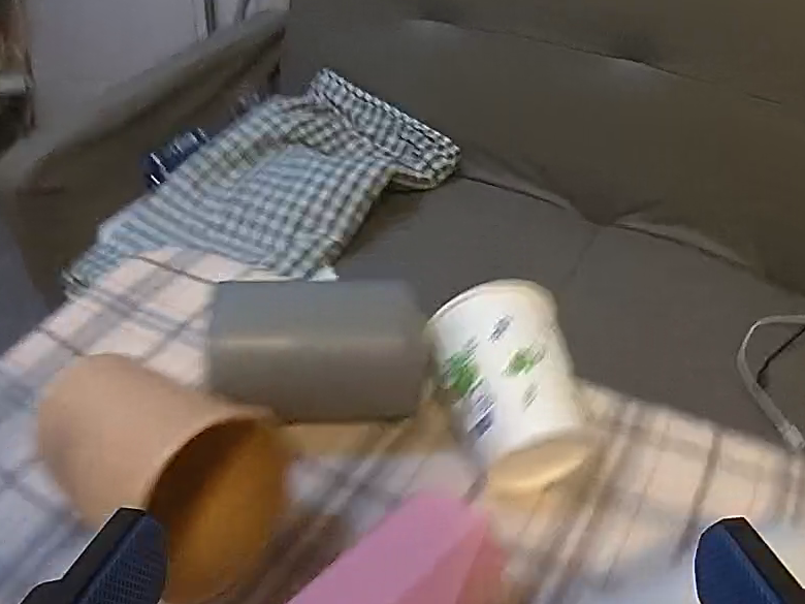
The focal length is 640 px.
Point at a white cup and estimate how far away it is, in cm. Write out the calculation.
Location: (500, 350)
Opposite edges: (479, 285), (537, 487)
Span in the image = √((537 - 479)² + (487 - 285)²) = 210 px
True span ≈ 10.0 cm
Distance = focal length × true span / span in the image = 640 × 10.0 / 210 = 30.5 cm
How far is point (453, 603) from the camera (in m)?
0.20
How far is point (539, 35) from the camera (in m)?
0.79
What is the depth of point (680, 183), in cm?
79.6
